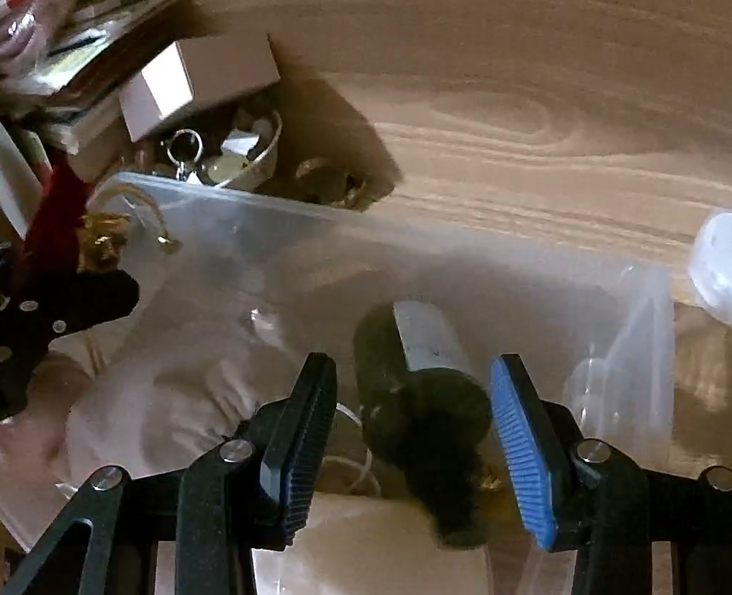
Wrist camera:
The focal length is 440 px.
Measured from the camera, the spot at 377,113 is 9 in away.
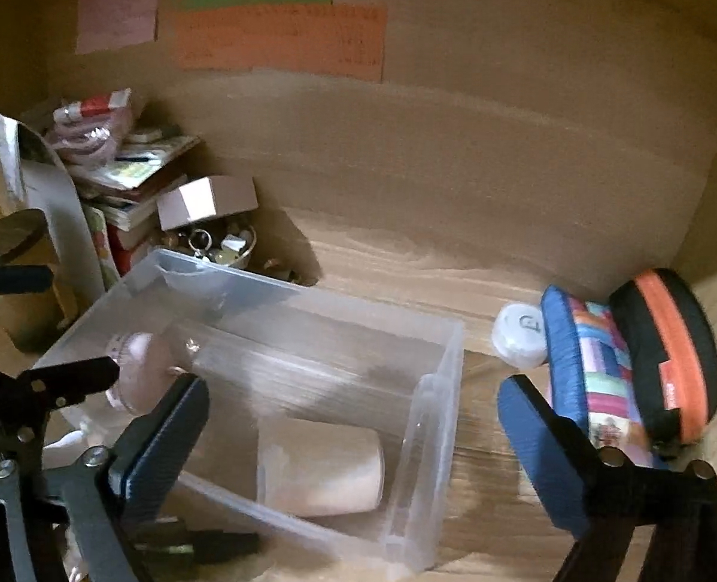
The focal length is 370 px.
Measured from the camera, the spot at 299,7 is 9 in away.
